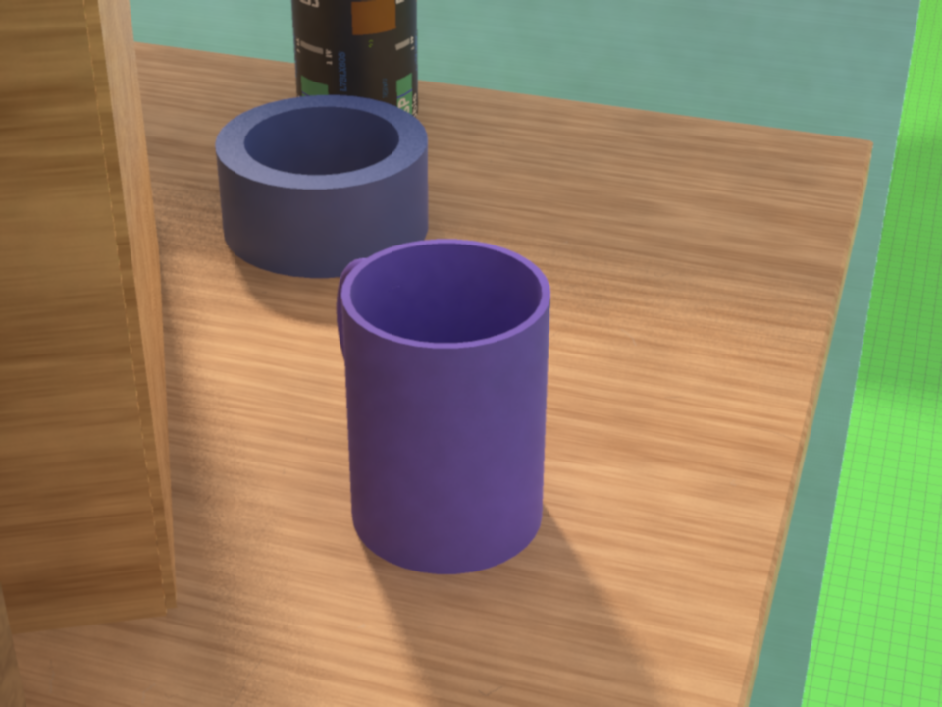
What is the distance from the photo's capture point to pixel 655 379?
69.4 cm

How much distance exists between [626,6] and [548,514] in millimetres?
547

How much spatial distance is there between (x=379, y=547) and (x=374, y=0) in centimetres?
35.5

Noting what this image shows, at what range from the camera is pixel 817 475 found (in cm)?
122.8

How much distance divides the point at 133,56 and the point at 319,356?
155 mm

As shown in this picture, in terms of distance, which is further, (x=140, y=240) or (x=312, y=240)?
(x=312, y=240)

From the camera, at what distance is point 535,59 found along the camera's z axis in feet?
3.650

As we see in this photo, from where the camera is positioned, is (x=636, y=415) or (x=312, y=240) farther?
(x=312, y=240)

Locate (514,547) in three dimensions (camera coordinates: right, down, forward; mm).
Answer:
(16, 72, 594)

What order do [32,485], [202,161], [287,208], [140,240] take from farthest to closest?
[202,161], [287,208], [140,240], [32,485]

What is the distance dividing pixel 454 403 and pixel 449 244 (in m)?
0.074

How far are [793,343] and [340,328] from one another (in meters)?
0.215

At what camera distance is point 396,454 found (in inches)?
22.15

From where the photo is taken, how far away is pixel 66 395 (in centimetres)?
51.1

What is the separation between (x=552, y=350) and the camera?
71.3 centimetres

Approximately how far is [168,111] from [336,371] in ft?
0.947

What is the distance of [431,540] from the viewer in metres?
0.580

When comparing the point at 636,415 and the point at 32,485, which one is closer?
the point at 32,485

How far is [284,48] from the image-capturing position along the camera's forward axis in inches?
46.00

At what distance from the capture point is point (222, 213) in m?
0.786

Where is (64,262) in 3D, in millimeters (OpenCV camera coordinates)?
(-124, -28, 485)

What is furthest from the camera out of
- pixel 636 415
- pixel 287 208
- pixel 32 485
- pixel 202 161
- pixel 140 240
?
pixel 202 161

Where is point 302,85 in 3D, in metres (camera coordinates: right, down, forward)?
(-0.093, -0.147, 0.878)
